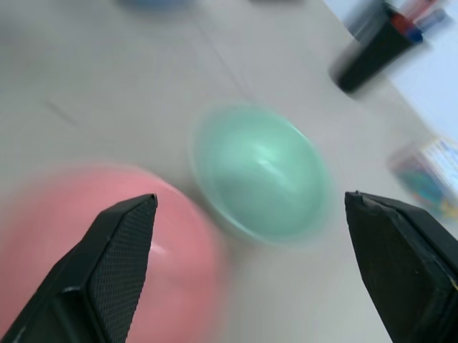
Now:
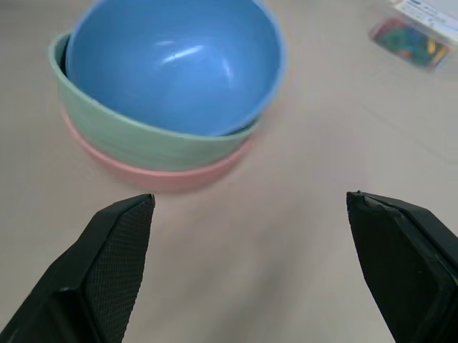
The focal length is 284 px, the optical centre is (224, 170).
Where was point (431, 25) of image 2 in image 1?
[451, 184]
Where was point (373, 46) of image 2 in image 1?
[387, 177]
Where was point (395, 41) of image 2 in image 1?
[411, 181]
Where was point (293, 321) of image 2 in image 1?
out of view
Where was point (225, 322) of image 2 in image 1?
out of view
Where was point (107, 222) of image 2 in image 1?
on the gripper
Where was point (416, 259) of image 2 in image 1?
on the gripper
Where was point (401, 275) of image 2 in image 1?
on the gripper
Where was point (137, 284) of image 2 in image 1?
on the gripper
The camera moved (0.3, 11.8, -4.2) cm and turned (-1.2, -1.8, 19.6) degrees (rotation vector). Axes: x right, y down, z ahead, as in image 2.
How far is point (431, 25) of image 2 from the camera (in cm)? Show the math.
Match in image 1: (451, 184)
Lens distortion: small
With the camera's turn undone = (451, 184) rotated by (1.2, 1.8, -19.6) degrees = (457, 98)
Shift in y = 98 - 25 = 73 px
Pixels from centre = 98 - 170 = -72 px
Depth = (focal length * move down - pixels from centre * move ahead) / shift = (284 * 11.8 - (-72) * (-4.2)) / 73 = (3351.2 - 302.4) / 73 = 3048.8 / 73 = 41.8 cm
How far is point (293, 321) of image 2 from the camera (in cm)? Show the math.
Match in image 1: out of view, so can't triangulate
Estimated depth: about 19.2 cm
